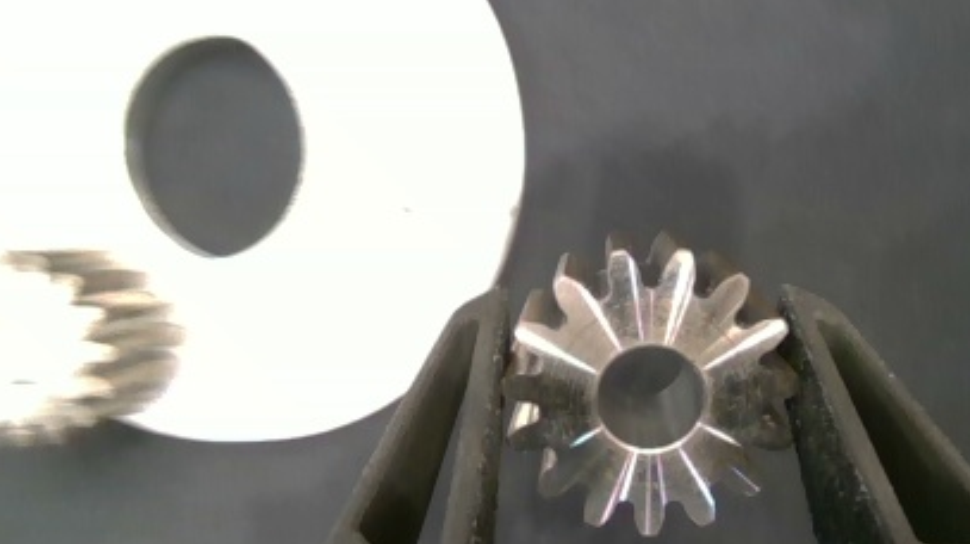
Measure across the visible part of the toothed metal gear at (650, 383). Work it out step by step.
Actual size ≈ 3.9 cm
Edges: (644, 262), (658, 531)
Size in the image = sqrt((658 - 644)^2 + (531 - 262)^2) = 269 px
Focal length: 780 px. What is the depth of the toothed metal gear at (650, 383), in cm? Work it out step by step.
Distance = focal length * actual size / size in the image = 780 * 3.9 / 269 = 11.3 cm
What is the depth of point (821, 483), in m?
0.096
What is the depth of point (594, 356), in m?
0.107
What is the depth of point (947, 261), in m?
0.171
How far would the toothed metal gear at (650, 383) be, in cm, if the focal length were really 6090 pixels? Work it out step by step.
Distance = focal length * actual size / size in the image = 6090 * 3.9 / 269 = 88.3 cm
